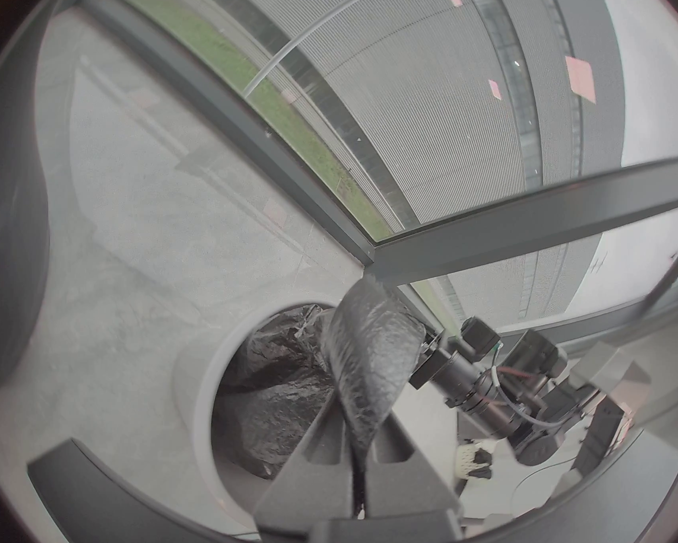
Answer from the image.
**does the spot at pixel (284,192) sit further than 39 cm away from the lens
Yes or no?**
yes

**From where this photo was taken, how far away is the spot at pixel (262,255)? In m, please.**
0.424 m or so.

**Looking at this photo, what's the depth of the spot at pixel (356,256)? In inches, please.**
The camera is 28.1 in from the spot at pixel (356,256).

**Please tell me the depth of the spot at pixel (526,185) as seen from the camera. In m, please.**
About 0.428 m.

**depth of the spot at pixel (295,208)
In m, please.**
0.533 m from the camera.

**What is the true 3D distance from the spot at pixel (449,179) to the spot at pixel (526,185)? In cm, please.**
Around 24.7 cm.

